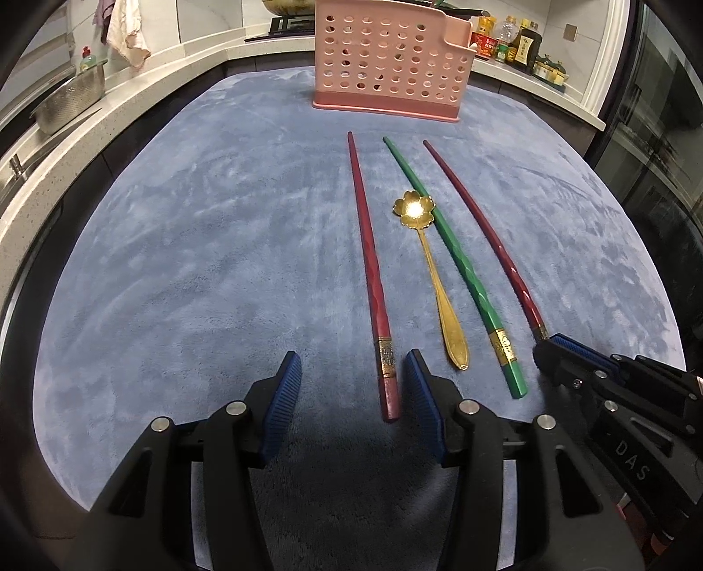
true distance the point at <309, 468> to the point at <408, 74>	14.0 inches
closest to lens, the point at <531, 126> or the point at <309, 468>	the point at <309, 468>
the point at <456, 107> z distance from camera	10.6 inches
camera distance difference the point at <334, 317> vs the point at <466, 442>	3.0 inches
nearer to lens (the point at <516, 95> / the point at <408, 74>)	the point at <408, 74>
